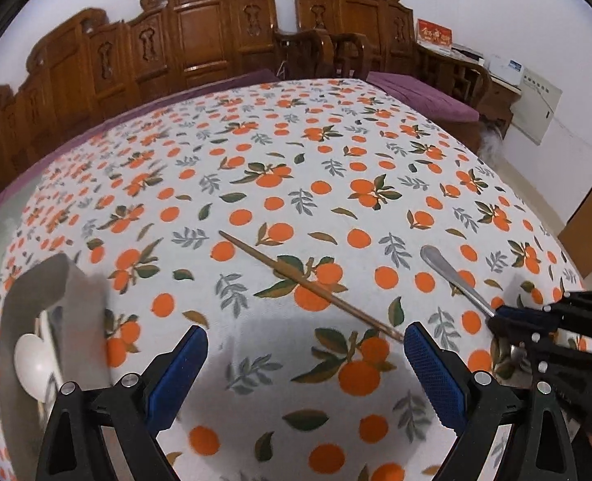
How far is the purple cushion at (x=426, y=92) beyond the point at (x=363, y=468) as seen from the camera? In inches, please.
28.8
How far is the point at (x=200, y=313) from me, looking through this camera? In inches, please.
6.7
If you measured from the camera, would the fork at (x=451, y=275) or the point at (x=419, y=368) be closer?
point at (x=419, y=368)
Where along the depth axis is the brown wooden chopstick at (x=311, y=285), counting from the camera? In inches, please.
7.3
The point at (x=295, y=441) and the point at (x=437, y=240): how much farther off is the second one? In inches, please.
3.8
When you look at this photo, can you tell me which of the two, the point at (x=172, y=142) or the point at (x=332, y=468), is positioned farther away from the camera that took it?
point at (x=172, y=142)
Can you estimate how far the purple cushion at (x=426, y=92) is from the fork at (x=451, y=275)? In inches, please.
39.8
